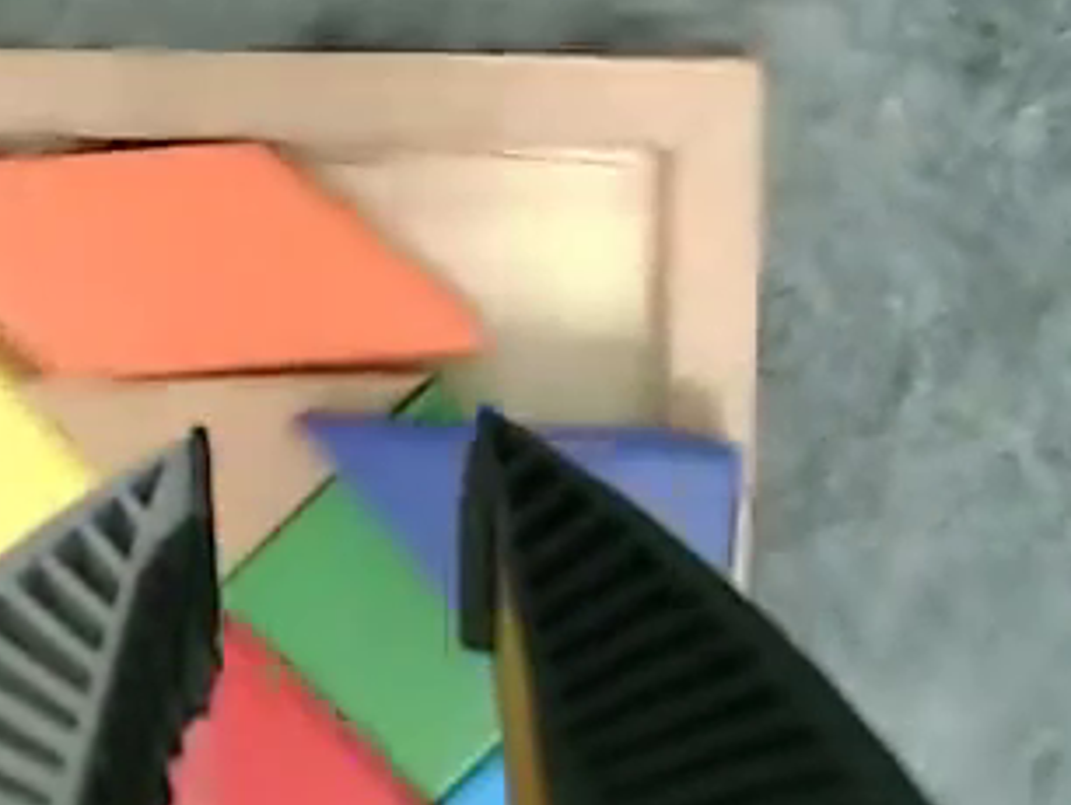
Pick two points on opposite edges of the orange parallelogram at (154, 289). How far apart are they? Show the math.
True size ≈ 2.6 cm
Endpoints: (150, 149), (157, 376)
Size in pixels = sqrt((157 - 150)^2 + (376 - 149)^2) = 227 px
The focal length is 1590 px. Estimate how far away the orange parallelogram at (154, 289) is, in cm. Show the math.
Distance = focal length * true size / size in pixels = 1590 * 2.6 / 227 = 18.2 cm
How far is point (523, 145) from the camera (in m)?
0.180
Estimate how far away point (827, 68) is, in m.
0.183
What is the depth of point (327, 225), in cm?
18.0
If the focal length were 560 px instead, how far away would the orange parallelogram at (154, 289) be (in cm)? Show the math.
Distance = focal length * true size / size in pixels = 560 * 2.6 / 227 = 6.4 cm
